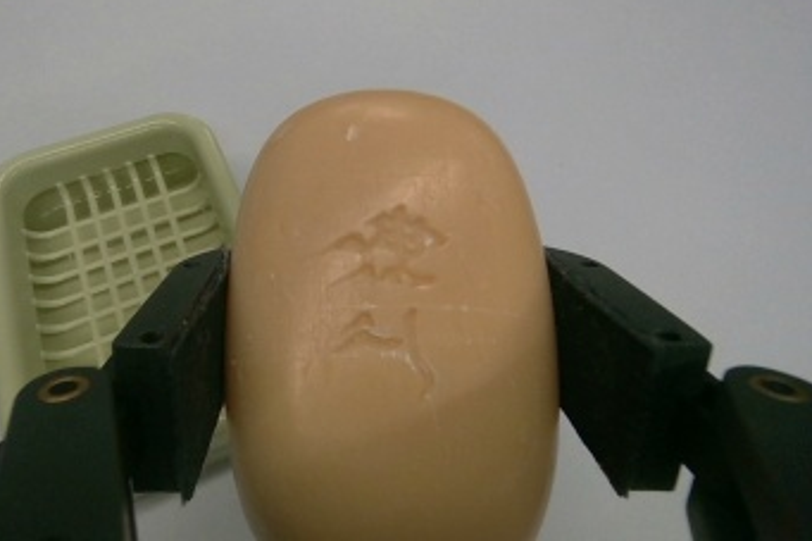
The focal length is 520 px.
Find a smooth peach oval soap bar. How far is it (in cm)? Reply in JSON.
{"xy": [391, 380], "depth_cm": 7.2}
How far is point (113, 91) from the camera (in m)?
0.247
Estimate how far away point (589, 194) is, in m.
0.220
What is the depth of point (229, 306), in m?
0.085
